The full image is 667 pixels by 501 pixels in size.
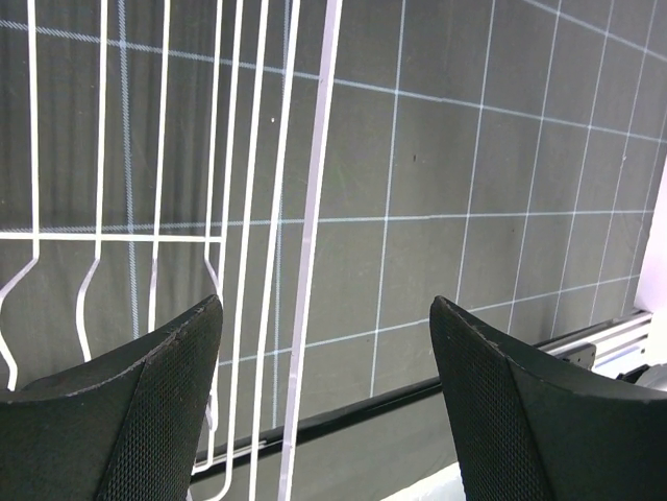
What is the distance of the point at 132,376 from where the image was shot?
3.12 inches

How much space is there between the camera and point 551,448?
66 mm

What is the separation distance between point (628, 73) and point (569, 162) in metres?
0.161

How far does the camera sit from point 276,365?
1.122 feet

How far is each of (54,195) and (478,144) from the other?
14.41 inches

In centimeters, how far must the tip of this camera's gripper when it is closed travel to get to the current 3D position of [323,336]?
21.9

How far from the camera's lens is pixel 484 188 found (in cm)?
43.3

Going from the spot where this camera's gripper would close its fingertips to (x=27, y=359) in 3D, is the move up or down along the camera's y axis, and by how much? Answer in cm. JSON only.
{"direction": "down", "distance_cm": 4.6}

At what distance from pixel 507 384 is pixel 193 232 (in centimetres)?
24.3

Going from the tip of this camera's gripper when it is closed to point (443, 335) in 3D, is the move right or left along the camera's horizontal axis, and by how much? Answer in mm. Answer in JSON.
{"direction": "right", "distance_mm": 37}

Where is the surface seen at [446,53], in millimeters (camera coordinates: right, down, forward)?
(101, -180, 368)

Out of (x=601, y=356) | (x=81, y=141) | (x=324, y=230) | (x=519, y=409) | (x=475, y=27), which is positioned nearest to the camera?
(x=519, y=409)

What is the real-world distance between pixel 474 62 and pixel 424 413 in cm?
36.9

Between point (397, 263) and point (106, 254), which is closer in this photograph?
point (106, 254)

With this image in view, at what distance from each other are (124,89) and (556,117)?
45.2 centimetres

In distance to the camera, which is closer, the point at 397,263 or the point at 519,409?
the point at 519,409

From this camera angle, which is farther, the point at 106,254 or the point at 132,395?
the point at 106,254

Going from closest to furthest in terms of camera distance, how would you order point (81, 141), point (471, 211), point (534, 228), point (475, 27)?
point (81, 141) < point (475, 27) < point (471, 211) < point (534, 228)

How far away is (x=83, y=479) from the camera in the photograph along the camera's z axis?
0.066 meters

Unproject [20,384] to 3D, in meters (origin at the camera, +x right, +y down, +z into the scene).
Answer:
(-0.191, 0.080, 0.245)

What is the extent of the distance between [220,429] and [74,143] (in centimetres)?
23.1

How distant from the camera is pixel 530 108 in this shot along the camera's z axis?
0.446 m

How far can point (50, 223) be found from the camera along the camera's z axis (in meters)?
0.237

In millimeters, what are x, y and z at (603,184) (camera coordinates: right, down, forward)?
(374, -95, 562)

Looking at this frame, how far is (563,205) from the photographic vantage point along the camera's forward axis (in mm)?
519

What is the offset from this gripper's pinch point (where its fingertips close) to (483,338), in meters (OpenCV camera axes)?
(0.040, 0.003, -0.049)

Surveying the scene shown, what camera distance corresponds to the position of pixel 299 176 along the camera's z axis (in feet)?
1.038
